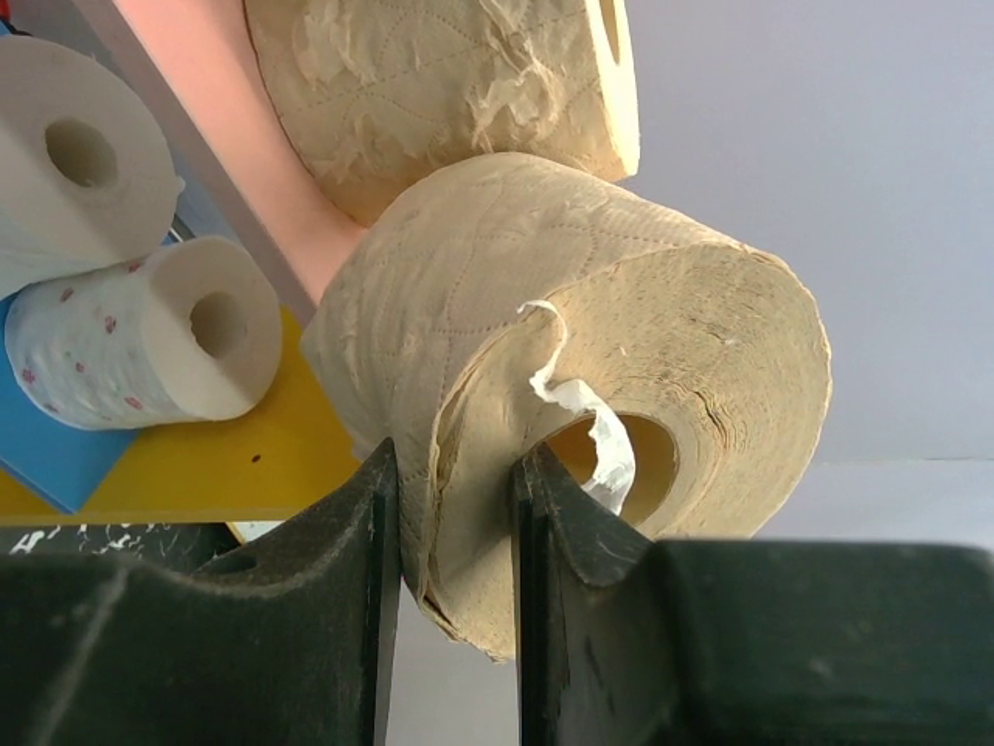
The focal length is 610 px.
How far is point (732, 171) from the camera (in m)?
0.50
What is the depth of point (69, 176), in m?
0.31
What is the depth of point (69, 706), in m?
0.03
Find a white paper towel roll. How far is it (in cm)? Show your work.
Position in the image: (87, 177)
Endpoints: (90, 58), (90, 269)
Apparent span = 269 - 58 = 211 px
Real span ~ 11.0 cm
Distance = focal length * real span / apparent span = 610 * 11.0 / 211 = 31.8 cm
